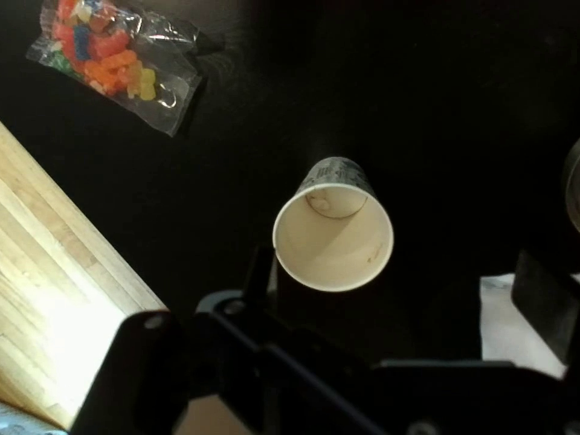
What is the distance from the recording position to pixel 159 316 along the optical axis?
0.361 ft

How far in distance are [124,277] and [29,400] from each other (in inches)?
28.63

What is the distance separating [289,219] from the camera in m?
0.349

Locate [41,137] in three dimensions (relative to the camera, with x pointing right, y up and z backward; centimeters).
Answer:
(-23.8, 7.7, -43.9)

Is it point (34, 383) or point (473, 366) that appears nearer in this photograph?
point (473, 366)

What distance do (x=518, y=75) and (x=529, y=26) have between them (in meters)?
0.038

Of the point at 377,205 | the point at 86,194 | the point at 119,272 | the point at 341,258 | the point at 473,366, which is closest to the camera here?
the point at 473,366

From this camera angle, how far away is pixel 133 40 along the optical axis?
378mm

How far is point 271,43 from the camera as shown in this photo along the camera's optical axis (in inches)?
14.90

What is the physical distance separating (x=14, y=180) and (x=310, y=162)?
1.208 meters

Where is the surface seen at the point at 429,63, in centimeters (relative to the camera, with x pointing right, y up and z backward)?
(11.8, 13.0, -37.0)

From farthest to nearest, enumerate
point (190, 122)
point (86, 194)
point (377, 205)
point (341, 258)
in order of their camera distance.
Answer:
point (86, 194) → point (190, 122) → point (341, 258) → point (377, 205)

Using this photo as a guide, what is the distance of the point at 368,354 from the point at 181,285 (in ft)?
0.737

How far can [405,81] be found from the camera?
1.242ft

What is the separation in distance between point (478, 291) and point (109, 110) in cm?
40.7

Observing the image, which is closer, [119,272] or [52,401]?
[119,272]

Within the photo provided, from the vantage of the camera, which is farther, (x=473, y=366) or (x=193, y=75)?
(x=193, y=75)

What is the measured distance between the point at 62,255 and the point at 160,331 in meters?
1.462

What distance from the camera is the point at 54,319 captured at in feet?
4.970

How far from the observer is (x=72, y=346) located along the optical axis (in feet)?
5.095

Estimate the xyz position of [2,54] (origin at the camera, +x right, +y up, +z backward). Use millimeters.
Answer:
(-256, 146, -409)

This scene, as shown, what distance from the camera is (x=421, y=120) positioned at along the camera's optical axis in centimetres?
39.0

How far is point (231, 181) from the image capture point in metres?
0.435
